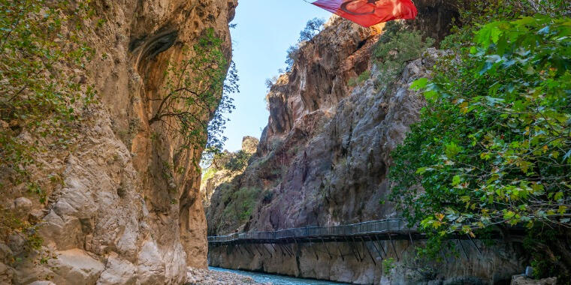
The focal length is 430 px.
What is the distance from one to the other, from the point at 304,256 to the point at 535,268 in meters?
25.4

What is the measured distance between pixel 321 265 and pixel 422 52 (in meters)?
19.2

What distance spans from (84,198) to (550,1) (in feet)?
42.7

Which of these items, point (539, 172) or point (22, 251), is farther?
point (539, 172)

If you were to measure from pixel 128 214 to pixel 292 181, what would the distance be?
37.7 meters

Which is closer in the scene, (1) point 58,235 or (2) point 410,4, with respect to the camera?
(1) point 58,235

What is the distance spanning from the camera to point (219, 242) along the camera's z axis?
53.5 metres

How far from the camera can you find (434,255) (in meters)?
16.3

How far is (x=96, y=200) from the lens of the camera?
31.3ft

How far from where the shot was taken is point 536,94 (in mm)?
5840

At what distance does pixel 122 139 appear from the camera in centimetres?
1236

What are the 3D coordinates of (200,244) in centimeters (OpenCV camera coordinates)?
(-556, 674, 2830)

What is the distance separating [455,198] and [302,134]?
143 ft

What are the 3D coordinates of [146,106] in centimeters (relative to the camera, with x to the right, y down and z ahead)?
(-553, -144, 1706)

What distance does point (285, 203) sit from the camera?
46.8 metres

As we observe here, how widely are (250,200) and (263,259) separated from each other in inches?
542

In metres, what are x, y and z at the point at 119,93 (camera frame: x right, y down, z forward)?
(-4.78, -1.42, 12.41)

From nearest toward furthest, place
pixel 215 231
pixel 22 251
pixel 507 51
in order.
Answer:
pixel 507 51 → pixel 22 251 → pixel 215 231

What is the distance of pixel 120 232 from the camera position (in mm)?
10352

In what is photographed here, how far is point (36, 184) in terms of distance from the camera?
7242 millimetres

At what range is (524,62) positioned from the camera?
4621 millimetres

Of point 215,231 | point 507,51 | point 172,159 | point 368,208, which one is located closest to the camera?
point 507,51

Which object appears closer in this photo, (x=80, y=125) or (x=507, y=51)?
(x=507, y=51)
